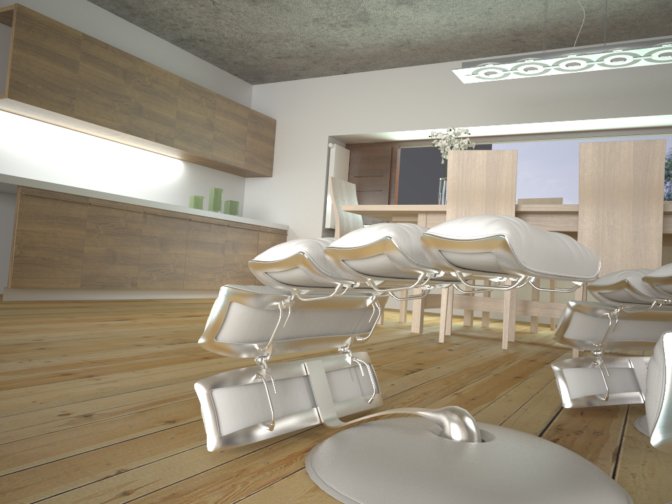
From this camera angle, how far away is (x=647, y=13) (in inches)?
174

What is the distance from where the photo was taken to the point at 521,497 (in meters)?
0.82

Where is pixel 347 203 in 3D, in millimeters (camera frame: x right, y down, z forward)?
(86, -230, 4341)

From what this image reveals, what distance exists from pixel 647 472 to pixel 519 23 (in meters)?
4.35

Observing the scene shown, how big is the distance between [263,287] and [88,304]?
10.7 feet

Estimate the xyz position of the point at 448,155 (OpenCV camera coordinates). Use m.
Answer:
(0.60, -0.42, 3.08)

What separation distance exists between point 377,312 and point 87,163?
4.22 m

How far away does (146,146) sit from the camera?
5.26m

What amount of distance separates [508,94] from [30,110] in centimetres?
401

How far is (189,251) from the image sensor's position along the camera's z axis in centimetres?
511

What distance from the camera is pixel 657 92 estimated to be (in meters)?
4.79

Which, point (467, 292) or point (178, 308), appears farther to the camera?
point (178, 308)

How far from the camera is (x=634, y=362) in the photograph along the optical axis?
1667mm

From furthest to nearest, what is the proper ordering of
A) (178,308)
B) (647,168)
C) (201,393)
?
(178,308)
(647,168)
(201,393)

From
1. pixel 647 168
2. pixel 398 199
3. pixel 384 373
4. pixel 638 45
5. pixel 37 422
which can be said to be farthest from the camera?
pixel 398 199

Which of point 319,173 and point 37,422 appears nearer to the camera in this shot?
point 37,422

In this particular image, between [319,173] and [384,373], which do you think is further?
[319,173]

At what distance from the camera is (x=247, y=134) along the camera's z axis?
20.3ft

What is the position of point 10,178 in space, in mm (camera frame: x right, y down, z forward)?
(-2055, -351, 3668)

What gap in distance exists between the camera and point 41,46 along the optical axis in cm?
411

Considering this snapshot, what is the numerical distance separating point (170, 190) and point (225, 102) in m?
1.05

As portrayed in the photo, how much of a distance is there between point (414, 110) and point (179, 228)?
258 centimetres

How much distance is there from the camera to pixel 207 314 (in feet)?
12.3
